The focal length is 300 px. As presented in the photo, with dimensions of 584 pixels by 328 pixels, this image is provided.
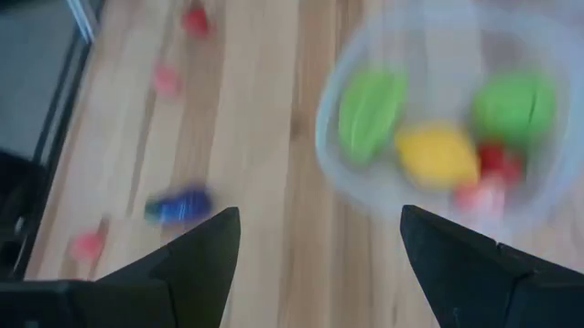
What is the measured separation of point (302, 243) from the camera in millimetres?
260

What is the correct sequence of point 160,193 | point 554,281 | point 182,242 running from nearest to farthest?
1. point 554,281
2. point 182,242
3. point 160,193

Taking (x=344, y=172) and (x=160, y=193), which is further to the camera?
(x=160, y=193)

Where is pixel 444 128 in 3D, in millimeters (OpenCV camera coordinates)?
(108, -25, 209)

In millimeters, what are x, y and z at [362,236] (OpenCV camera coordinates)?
(59, 60, 247)

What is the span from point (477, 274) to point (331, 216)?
0.635 ft

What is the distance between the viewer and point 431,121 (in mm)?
255

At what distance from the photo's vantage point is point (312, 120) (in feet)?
0.966

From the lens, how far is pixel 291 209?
0.273m

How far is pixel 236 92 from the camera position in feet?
1.096

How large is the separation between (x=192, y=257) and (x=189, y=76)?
33.9 cm

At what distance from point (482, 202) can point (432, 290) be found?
154 mm

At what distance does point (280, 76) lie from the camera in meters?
0.323

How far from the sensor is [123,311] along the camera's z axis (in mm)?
45

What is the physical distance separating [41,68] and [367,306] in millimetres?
573

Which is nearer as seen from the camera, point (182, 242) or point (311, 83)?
point (182, 242)

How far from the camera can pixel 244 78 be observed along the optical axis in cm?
33.7
